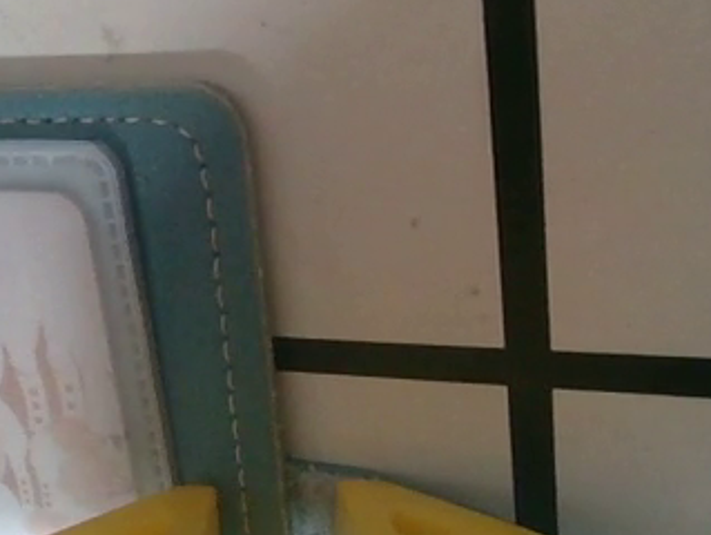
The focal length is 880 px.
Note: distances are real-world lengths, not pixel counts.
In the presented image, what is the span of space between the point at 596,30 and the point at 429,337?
3.1 cm

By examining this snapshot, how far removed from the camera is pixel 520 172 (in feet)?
0.243

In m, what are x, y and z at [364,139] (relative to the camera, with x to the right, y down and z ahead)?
(0.001, -0.011, 0.076)

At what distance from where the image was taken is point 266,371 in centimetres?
8.6

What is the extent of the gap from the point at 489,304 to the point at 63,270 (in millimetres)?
40

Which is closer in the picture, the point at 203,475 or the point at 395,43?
the point at 395,43

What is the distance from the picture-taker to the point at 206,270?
0.082 metres

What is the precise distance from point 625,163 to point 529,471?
0.032 metres

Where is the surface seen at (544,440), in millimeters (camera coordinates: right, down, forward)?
(17, 16, 85)

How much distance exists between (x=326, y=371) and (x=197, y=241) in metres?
0.019

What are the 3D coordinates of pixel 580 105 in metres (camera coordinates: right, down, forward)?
(0.017, -0.013, 0.070)

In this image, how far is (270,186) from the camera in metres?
0.080

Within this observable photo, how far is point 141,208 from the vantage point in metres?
0.081

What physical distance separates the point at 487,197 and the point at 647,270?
0.014m

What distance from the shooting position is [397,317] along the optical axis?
0.273ft

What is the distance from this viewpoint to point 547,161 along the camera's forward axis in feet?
0.239

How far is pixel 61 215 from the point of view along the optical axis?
8.1 centimetres

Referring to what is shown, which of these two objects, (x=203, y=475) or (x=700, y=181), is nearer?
(x=700, y=181)

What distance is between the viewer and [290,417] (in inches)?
3.63
